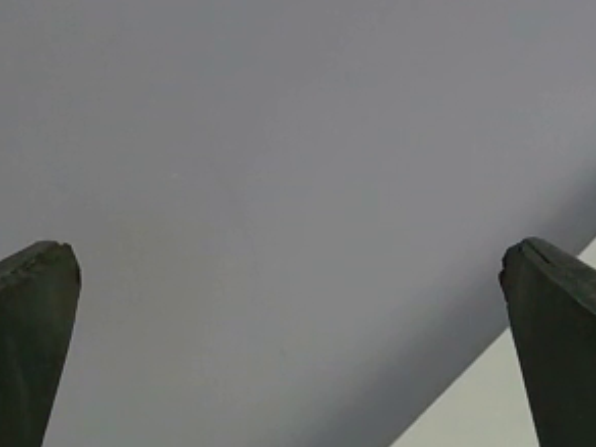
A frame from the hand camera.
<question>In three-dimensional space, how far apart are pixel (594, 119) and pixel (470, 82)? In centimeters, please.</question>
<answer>13.9 cm</answer>
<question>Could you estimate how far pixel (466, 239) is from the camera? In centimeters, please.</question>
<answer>46.6 cm</answer>
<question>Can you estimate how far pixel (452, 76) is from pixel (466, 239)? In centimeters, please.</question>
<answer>10.1 cm</answer>
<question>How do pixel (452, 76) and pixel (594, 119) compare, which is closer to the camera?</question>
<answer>Pixel (452, 76)</answer>
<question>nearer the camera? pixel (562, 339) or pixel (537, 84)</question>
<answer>Pixel (562, 339)</answer>
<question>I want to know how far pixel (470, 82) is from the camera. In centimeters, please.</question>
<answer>43.0 cm</answer>
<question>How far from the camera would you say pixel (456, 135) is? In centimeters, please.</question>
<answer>43.5 cm</answer>
